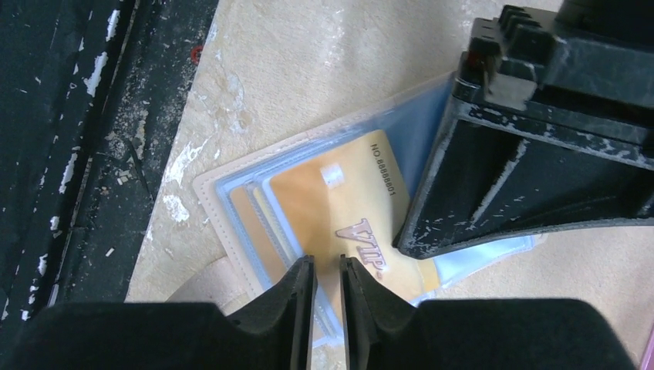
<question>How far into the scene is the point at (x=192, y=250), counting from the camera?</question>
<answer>About 6.5 inches</answer>
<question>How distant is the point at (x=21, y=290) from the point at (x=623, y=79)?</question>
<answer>About 9.2 inches</answer>
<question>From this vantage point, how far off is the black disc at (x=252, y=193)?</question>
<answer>I'd need a view that shows the black disc, and this one doesn't.</answer>
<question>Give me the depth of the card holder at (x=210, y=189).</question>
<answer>About 6.3 inches</answer>
